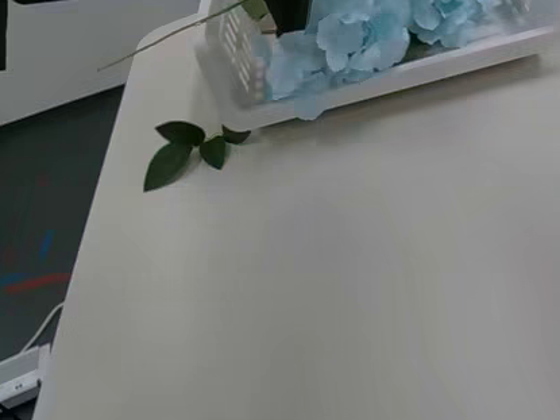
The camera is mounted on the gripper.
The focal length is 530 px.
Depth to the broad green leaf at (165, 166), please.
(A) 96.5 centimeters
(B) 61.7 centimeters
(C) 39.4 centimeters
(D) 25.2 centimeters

(B) 61.7 centimeters

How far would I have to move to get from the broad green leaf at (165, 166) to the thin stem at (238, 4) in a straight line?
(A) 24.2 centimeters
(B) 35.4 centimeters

(A) 24.2 centimeters

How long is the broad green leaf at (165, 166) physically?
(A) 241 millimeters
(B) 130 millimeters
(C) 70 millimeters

(C) 70 millimeters

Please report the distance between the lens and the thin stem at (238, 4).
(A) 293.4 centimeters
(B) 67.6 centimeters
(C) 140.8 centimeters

(B) 67.6 centimeters

